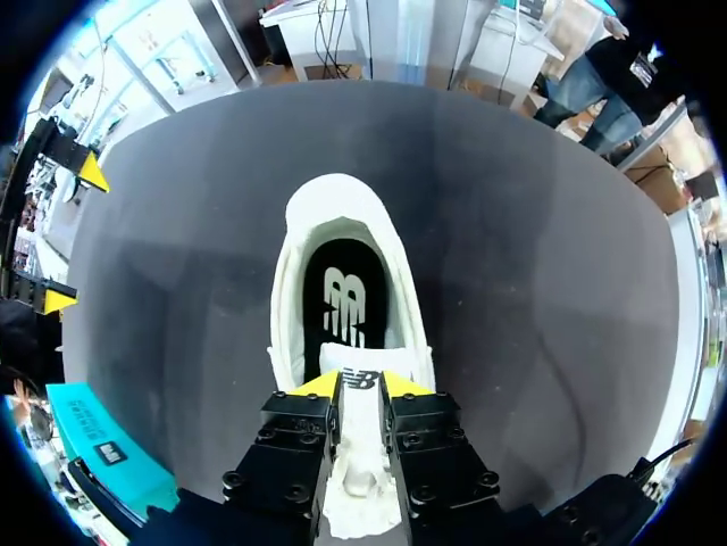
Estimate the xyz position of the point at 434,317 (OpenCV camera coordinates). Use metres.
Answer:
(0.065, 0.035, 0.206)

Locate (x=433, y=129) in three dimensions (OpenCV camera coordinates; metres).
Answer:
(0.087, -0.183, 0.245)

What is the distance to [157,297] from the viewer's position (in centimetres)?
23.1

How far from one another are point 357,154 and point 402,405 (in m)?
0.248

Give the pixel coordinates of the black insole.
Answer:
(342, 300)

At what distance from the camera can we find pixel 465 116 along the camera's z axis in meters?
0.247

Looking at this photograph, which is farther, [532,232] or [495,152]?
[495,152]

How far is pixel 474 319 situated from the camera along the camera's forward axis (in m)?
0.203

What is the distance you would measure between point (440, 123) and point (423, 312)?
23.3 centimetres

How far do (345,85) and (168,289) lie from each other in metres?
0.372

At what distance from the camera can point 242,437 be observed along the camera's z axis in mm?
193

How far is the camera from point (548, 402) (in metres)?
0.177

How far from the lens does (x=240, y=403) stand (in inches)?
7.93

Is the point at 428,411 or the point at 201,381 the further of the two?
the point at 201,381

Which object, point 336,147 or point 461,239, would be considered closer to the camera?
point 461,239

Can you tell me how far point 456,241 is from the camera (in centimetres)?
21.8

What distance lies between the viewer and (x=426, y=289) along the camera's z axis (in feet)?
0.693

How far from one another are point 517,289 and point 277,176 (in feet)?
0.933
